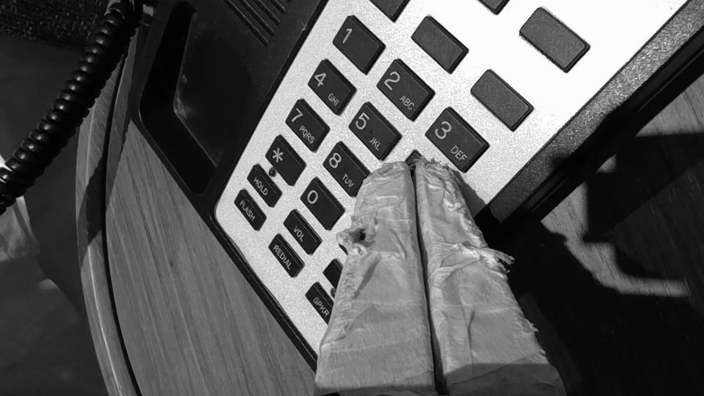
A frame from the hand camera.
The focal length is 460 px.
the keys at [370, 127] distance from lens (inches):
5.3
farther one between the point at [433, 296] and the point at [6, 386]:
point at [6, 386]
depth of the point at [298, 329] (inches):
6.5
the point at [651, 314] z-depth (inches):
5.4
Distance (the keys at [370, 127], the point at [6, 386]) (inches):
22.0
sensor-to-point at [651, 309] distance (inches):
5.4
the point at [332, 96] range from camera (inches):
5.5
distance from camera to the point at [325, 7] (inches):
5.4
